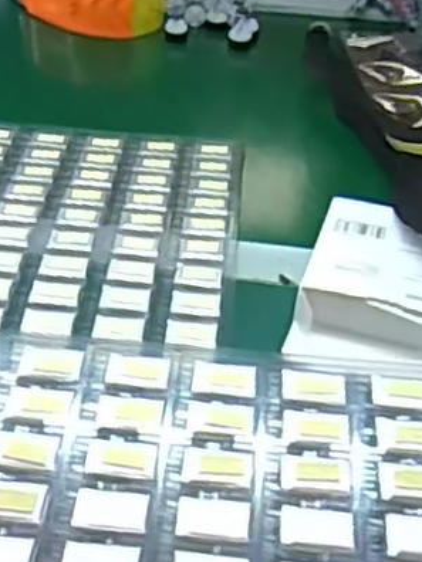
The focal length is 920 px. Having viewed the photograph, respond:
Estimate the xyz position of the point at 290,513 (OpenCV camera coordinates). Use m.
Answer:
(0.033, 0.097, 0.395)

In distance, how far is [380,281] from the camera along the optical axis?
0.556 m

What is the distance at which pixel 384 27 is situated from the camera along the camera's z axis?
911mm

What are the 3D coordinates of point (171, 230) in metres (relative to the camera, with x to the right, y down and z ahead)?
(-0.027, -0.034, 0.618)

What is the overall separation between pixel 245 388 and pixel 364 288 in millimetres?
137

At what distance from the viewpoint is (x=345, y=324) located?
54.9cm

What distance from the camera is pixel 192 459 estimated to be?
1.354 ft

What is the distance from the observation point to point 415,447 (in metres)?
0.422

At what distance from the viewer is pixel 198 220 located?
2.062 feet

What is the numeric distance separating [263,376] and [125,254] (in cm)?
17.5

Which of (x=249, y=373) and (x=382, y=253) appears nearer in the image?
(x=249, y=373)

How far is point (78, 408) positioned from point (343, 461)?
0.402ft

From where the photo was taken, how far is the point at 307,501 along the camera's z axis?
400 millimetres

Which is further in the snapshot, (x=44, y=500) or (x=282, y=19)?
(x=282, y=19)

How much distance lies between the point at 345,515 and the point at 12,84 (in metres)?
0.582

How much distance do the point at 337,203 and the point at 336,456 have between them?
240mm

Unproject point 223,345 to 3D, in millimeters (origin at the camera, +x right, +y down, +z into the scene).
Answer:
(7, 37, 539)

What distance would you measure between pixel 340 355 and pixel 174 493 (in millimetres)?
180

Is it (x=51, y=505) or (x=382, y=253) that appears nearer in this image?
(x=51, y=505)

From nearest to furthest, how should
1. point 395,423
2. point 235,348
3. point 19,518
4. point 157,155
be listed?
1. point 19,518
2. point 395,423
3. point 235,348
4. point 157,155

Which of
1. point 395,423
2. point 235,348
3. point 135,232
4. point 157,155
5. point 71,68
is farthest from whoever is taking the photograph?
point 71,68

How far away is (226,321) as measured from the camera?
558 millimetres

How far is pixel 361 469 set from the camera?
1.355 ft
